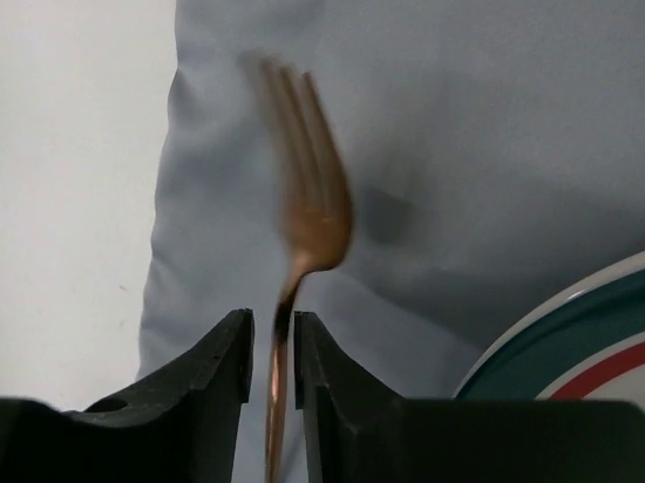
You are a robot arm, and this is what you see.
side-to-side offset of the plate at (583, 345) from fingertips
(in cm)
7.9 to the right
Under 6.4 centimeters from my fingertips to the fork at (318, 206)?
Yes
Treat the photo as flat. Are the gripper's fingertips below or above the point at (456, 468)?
Above
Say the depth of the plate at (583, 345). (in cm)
11.3
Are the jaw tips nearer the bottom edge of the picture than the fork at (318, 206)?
Yes
